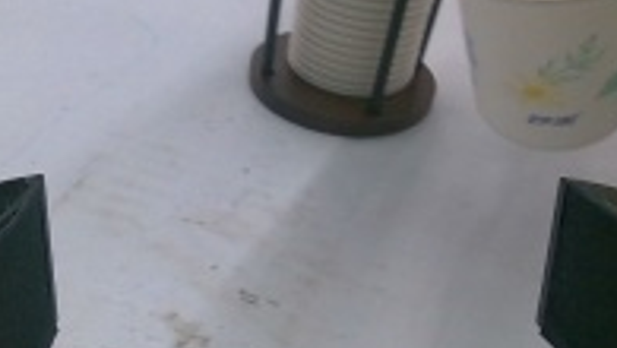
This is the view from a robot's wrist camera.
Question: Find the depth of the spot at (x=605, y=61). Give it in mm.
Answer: ~206 mm

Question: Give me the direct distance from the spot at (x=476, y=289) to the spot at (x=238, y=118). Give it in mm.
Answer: ~155 mm

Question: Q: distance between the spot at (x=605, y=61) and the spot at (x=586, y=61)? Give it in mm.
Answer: ~6 mm

